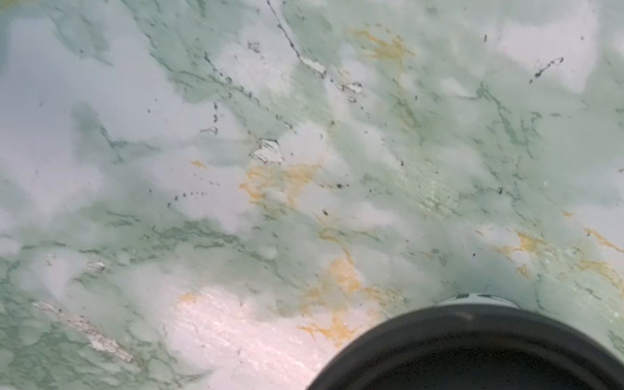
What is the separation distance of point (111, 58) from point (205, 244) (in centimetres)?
7.5

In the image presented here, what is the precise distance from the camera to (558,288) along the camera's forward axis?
17.5 centimetres

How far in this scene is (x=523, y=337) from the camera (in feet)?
0.27

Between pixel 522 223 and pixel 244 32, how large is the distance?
0.13 m

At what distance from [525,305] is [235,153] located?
0.421 ft

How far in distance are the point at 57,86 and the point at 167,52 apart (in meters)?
0.05

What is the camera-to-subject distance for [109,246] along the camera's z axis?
0.771ft

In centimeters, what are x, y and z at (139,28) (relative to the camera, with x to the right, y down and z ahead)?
(-6.0, -5.7, 23.1)

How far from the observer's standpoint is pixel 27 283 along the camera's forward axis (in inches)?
9.69

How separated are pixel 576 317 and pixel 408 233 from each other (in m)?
0.07

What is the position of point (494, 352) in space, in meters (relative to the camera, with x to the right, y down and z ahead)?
(0.033, 0.027, 0.084)

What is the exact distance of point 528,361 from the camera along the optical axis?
0.08 m

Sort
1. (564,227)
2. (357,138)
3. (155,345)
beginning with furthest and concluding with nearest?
(155,345)
(357,138)
(564,227)

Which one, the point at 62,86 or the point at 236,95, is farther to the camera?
the point at 62,86

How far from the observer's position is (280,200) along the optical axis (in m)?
0.21

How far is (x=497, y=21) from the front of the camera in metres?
0.19

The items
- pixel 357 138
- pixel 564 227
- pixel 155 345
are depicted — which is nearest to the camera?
pixel 564 227

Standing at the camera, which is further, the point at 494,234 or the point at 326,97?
the point at 326,97

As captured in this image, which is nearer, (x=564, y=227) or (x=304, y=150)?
(x=564, y=227)

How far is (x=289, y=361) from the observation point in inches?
8.26

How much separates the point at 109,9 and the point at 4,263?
10.6cm

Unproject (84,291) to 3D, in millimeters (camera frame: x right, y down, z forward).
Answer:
(-89, 40, 238)

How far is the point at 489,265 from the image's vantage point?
0.603ft
